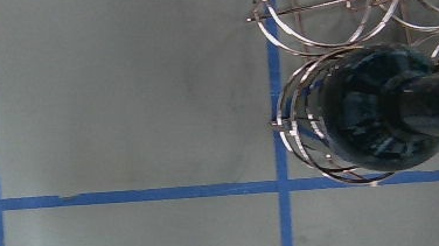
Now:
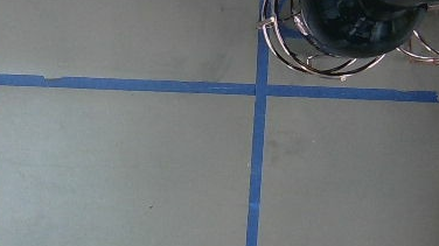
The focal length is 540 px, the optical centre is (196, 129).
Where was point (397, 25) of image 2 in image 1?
[428, 142]
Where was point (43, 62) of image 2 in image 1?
[57, 182]
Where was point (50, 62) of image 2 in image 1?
[65, 181]
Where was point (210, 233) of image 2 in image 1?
out of view
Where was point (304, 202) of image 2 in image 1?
out of view
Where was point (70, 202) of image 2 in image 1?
out of view
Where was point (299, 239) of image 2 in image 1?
out of view
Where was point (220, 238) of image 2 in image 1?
out of view
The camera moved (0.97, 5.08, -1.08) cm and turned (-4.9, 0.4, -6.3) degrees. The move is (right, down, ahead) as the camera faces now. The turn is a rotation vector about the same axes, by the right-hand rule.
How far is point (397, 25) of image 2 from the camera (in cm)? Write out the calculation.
Match in image 1: (428, 142)
Lens distortion: small
With the camera's turn undone = (428, 142) rotated by (4.9, -0.4, 6.3) degrees = (423, 121)
Parallax in y = 121 - 25 = 96 px
Pixels from centre = 121 - 129 = -8 px
Depth = (focal length * move down - pixels from centre * move ahead) / parallax = (540 * 5.08 - (-8) * (-1.08)) / 96 = (2743.2 - 8.64) / 96 = 2734.56 / 96 = 28.5 cm
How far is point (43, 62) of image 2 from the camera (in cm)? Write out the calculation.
Match in image 1: (57, 182)
Lens distortion: small
With the camera's turn undone = (57, 182) rotated by (4.9, -0.4, 6.3) degrees = (51, 120)
Parallax in y = 120 - 62 = 58 px
Pixels from centre = 120 - 129 = -9 px
Depth = (focal length * move down - pixels from centre * move ahead) / parallax = (540 * 5.08 - (-9) * (-1.08)) / 58 = (2743.2 - 9.72) / 58 = 2733.48 / 58 = 47.1 cm
